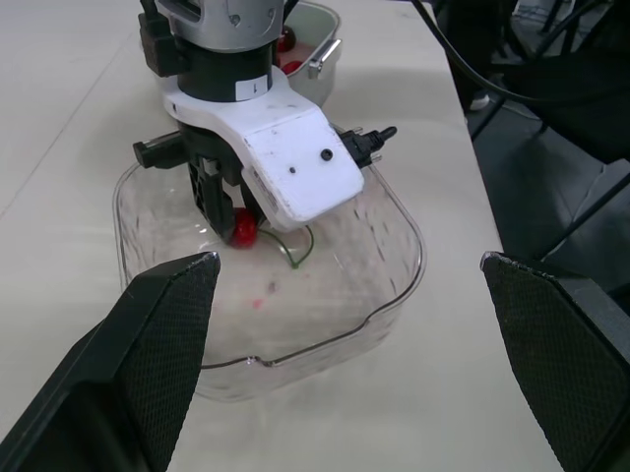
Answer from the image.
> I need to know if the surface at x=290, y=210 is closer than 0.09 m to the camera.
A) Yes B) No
B
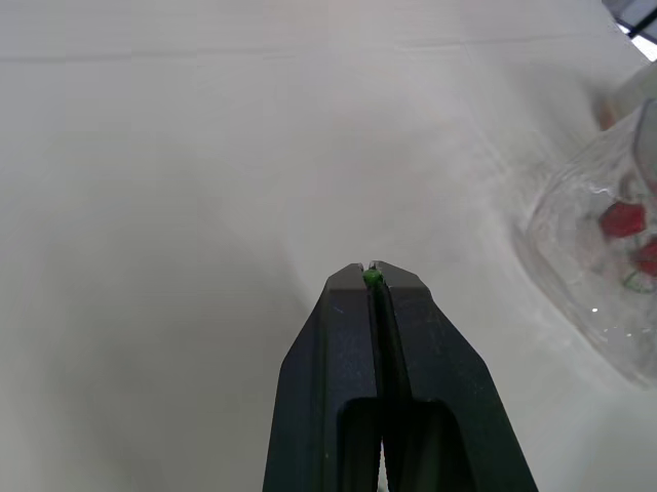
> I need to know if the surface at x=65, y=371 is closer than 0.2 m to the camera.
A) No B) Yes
B
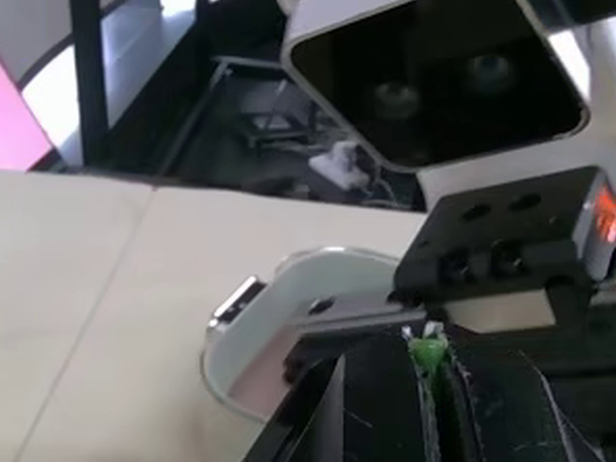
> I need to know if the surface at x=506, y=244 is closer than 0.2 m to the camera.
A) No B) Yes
B
